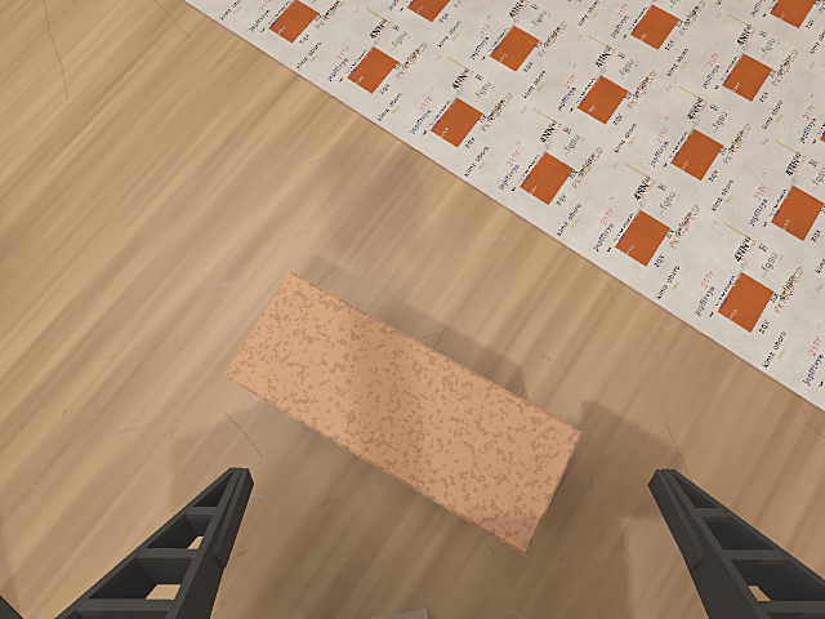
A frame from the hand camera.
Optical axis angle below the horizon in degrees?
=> 78°
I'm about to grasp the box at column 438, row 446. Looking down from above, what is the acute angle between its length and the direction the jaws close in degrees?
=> 29°
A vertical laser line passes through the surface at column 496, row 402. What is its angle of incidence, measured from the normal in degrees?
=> 0°
